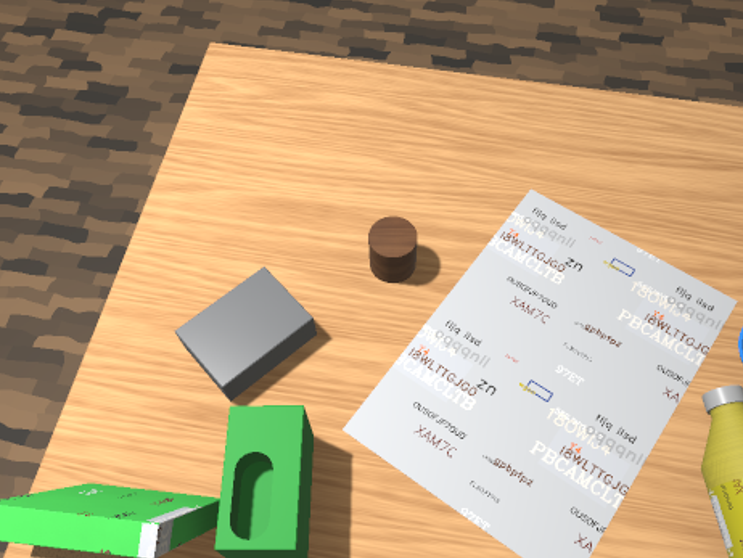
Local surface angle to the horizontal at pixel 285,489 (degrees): 0
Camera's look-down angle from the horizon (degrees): 60
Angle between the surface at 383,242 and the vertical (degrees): 90
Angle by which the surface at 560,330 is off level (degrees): 0
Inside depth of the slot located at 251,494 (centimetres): 2.5
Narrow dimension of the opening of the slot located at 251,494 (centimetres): 2.7
